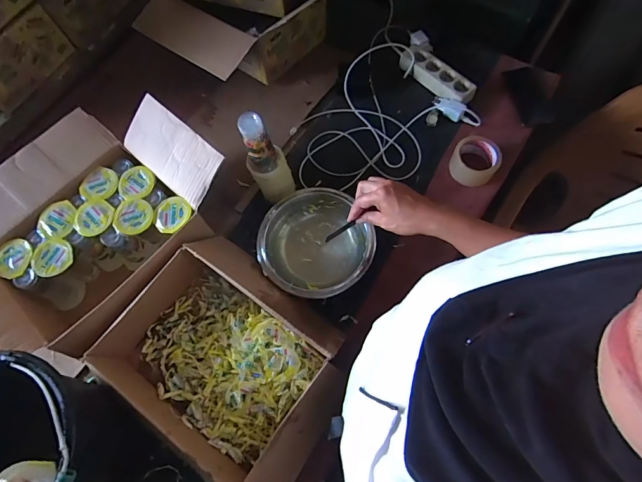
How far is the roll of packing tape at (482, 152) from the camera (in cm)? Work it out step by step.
Edges: (449, 160), (501, 160)
Actual span ≈ 11.5 cm
Span in the image = 501 - 449 = 52 px
Focal length ≈ 380 px
Distance = focal length × actual span / span in the image = 380 × 11.5 / 52 = 84.0 cm
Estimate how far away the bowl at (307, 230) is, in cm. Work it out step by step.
Edges: (256, 242), (376, 242)
Actual span ≈ 24.7 cm
Span in the image = 376 - 256 = 120 px
Distance = focal length × actual span / span in the image = 380 × 24.7 / 120 = 78.2 cm
